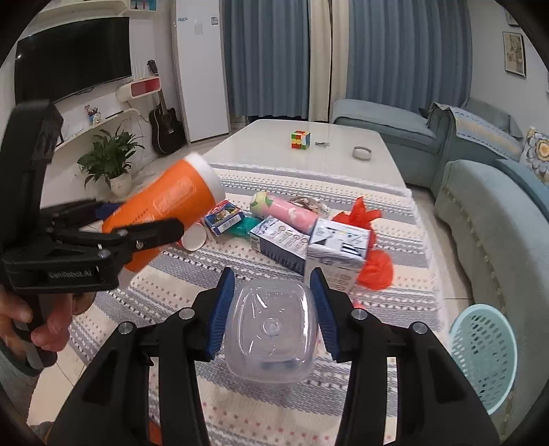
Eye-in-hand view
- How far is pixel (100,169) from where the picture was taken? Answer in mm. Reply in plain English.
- The depth at pixel (100,169) is 1067 millimeters.
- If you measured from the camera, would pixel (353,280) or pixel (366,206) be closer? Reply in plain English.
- Between pixel (353,280) and pixel (366,206), the lens is nearest to pixel (353,280).
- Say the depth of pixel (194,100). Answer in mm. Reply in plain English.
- Pixel (194,100) appears at a camera distance of 1729 millimeters.
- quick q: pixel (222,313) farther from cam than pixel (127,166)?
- no
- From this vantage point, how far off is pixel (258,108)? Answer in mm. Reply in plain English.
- The z-distance from the camera to pixel (258,108) is 2172 millimeters.
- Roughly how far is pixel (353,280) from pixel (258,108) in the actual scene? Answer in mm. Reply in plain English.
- Straight-line distance, pixel (353,280) to pixel (258,108): 2415 millimeters.
